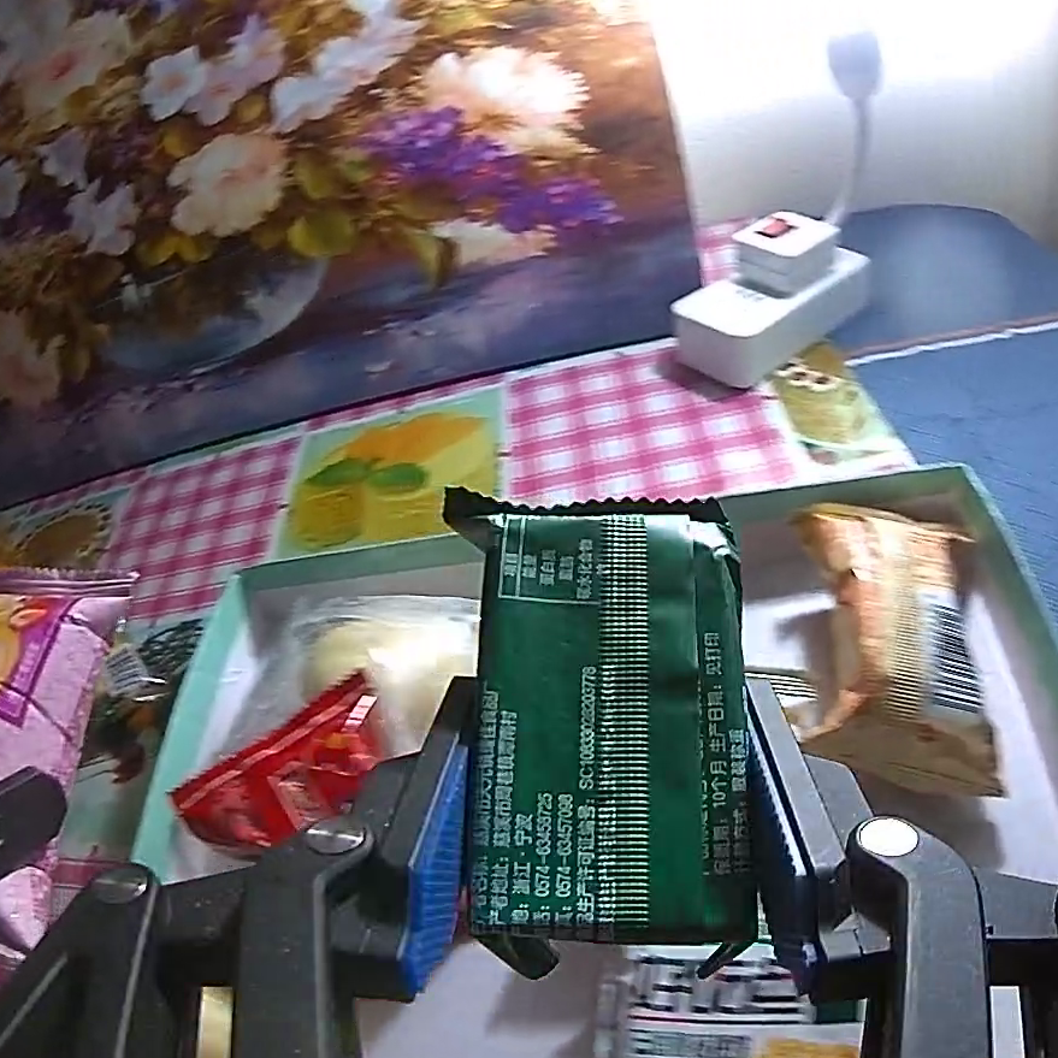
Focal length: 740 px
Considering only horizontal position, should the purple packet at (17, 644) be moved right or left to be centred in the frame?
Right.
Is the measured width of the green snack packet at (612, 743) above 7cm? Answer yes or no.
No.
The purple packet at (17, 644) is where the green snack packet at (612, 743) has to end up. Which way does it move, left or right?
Left.
